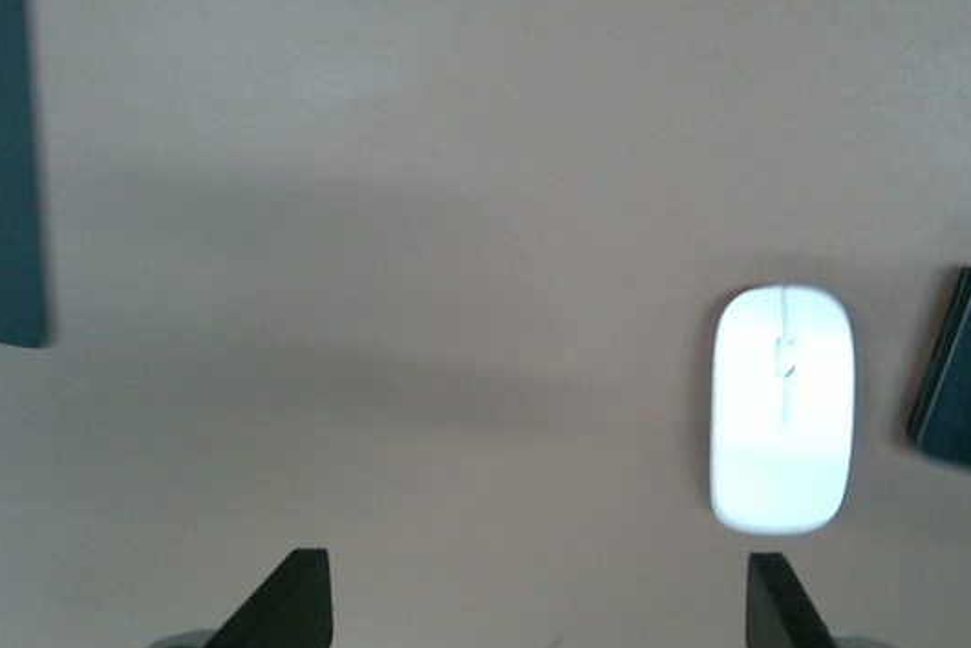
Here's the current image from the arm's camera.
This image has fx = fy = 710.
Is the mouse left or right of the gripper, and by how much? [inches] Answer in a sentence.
Measured sideways from the fingers, the position of the mouse is 3.5 in to the right.
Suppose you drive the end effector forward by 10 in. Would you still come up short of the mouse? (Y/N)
N.
